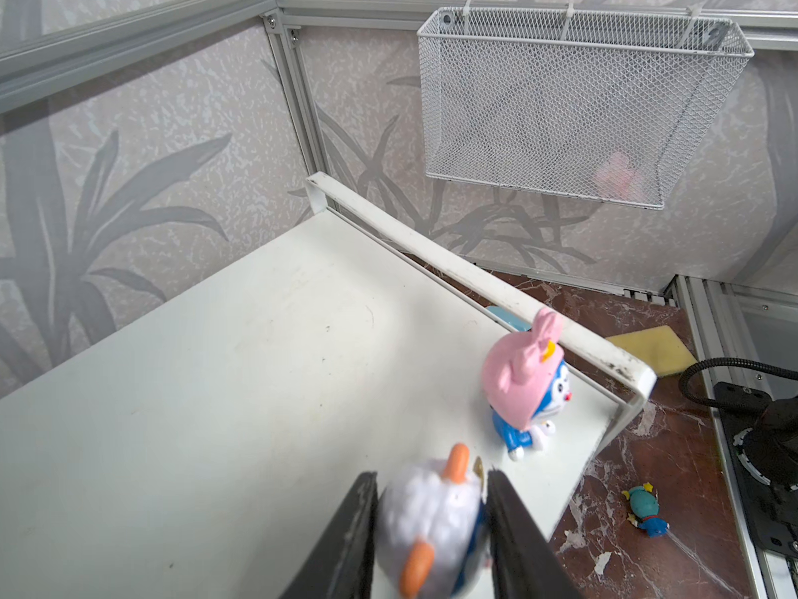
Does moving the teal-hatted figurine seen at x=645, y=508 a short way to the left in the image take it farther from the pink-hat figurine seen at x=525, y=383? no
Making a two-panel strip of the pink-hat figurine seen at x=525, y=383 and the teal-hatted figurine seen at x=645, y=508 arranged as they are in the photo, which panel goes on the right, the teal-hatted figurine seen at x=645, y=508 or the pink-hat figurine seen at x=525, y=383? the teal-hatted figurine
